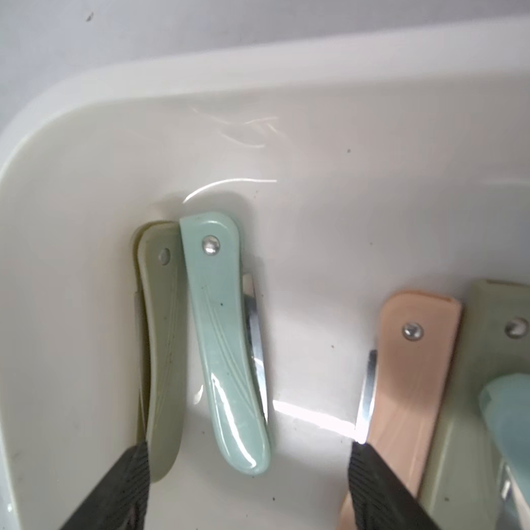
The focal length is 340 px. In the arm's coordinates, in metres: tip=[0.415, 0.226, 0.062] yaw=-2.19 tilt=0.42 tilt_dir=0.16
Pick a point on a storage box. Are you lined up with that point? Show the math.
Storage box: pixel (26, 188)
Spot straight below the gripper: (282, 389)
Error right in the picture ≈ -0.051 m
Error up in the picture ≈ 0.069 m
Picture right, in the arm's axes = (cos(yaw), sin(yaw)) = (cos(-2.19), sin(-2.19)) = (-0.580, -0.814)
Picture up, in the arm's axes = (-sin(yaw), cos(yaw)) = (0.814, -0.580)
Move = error right × picture right + error up × picture up = -0.051 × (-0.580, -0.814) + 0.069 × (0.814, -0.580) = (0.086, 0.001) m
New position = tip + move = (0.415, 0.226) + (0.086, 0.001) = (0.501, 0.227) m
Length of the move = √(0.086² + 0.001²) = 0.086 m
Lined up (within 0.02 m)? 0.086 ≥ 0.02, so no
